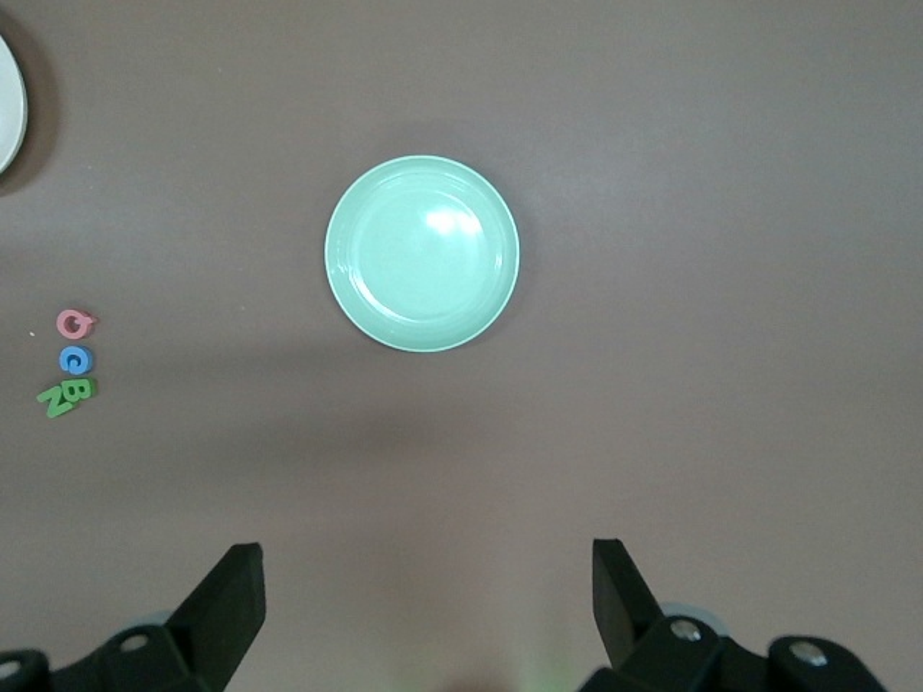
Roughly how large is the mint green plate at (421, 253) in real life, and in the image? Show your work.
Physical size ≈ 19.8 cm
Edge pixels: (421, 156), (421, 351)
Size in the image = 351 - 156 = 195 px
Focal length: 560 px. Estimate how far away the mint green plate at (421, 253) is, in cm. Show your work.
Depth = focal length * physical size / size in the image = 560 * 19.8 / 195 = 56.9 cm
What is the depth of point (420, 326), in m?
0.60
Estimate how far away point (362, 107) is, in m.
0.57
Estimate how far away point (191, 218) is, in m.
0.59
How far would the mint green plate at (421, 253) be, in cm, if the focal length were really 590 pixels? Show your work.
Depth = focal length * physical size / size in the image = 590 * 19.8 / 195 = 59.9 cm
